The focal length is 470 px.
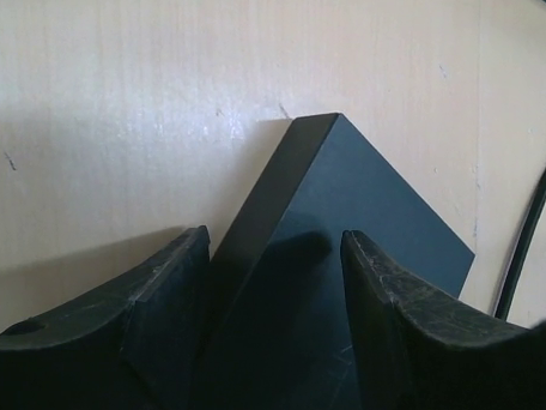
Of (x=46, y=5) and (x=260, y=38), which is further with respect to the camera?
(x=260, y=38)

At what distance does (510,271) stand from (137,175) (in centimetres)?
21.9

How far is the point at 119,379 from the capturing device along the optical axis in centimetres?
7.6

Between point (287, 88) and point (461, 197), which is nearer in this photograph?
point (287, 88)

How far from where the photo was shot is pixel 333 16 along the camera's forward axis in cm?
17.8

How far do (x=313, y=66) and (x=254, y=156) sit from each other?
4.3 cm

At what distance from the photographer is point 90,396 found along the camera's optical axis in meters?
0.066

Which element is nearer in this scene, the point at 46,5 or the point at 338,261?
the point at 46,5

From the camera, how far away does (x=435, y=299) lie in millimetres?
88

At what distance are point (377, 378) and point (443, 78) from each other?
0.172 metres

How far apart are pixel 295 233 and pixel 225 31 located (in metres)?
0.070

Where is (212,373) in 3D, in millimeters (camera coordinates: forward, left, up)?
(132, 17, -46)

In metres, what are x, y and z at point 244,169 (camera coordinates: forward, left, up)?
(0.161, 0.010, 0.012)

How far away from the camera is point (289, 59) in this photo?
168 millimetres

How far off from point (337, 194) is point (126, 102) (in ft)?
0.231

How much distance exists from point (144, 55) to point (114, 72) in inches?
0.41

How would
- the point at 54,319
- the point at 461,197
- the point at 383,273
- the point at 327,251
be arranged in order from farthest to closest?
the point at 461,197
the point at 327,251
the point at 383,273
the point at 54,319

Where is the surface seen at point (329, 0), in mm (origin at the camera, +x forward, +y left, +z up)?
(177, -22, 79)

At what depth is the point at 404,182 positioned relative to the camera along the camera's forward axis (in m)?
0.169

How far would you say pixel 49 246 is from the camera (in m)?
0.129

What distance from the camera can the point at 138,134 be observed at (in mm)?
140

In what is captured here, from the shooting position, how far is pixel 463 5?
0.225m

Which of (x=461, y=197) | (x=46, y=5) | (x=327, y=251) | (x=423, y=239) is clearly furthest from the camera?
(x=461, y=197)
